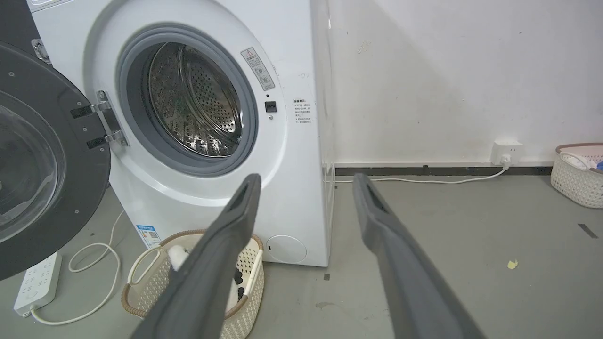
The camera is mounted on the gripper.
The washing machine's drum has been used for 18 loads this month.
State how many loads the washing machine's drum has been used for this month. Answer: 18 loads
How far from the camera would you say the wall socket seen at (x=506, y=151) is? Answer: 89.3 centimeters
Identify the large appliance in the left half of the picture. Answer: a front-loading washing machine
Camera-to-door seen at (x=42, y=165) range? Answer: 45.4 centimeters
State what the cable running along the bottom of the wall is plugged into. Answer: The cable is plugged into the socket on the wall.
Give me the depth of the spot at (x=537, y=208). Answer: 79.5 centimeters
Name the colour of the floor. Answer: grey
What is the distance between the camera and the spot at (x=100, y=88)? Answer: 53.4 centimeters
